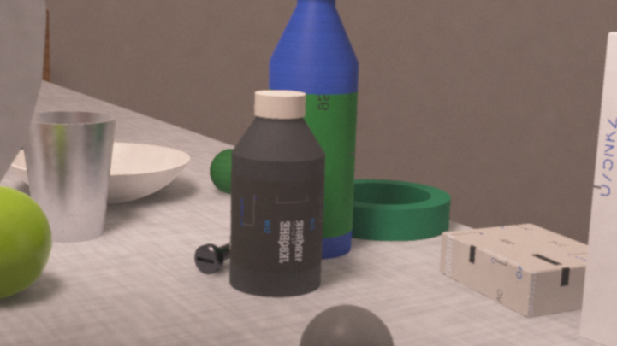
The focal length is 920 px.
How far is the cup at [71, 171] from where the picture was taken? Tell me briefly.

62.7 centimeters from the camera.

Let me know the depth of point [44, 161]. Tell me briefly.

62.5 centimeters or so.

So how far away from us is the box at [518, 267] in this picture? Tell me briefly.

52.8 centimeters from the camera.

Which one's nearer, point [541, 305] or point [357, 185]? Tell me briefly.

Point [541, 305], I think.

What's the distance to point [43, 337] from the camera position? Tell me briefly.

47.3 centimeters or so.

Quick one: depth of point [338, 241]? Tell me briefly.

Close to 62.7 centimeters.

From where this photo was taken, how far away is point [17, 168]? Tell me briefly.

Roughly 72.8 centimeters from the viewpoint.

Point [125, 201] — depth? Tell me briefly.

75.5 centimeters or so.

